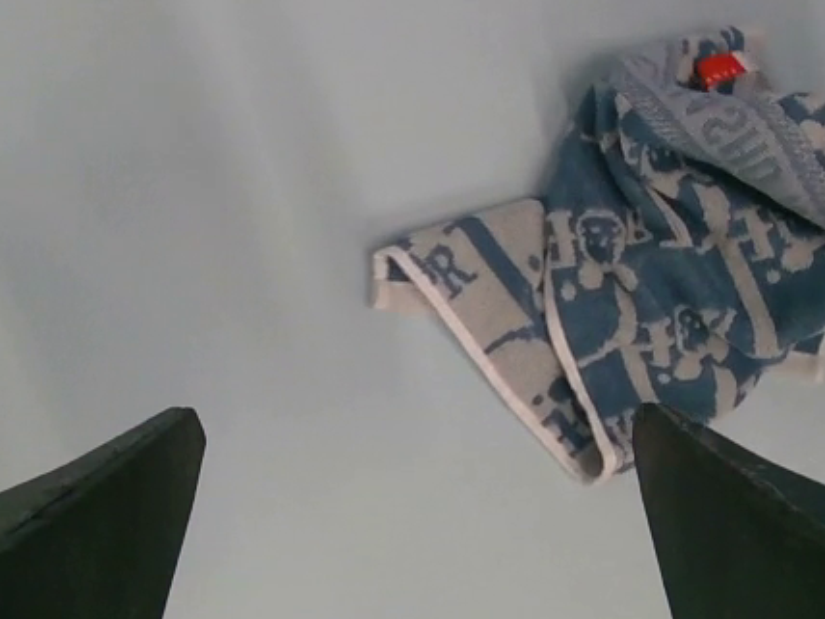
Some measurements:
the blue-patterned towel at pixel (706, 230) approach depth from the jaw tips: 18 cm.
sideways alignment to the blue-patterned towel: 14 cm right.
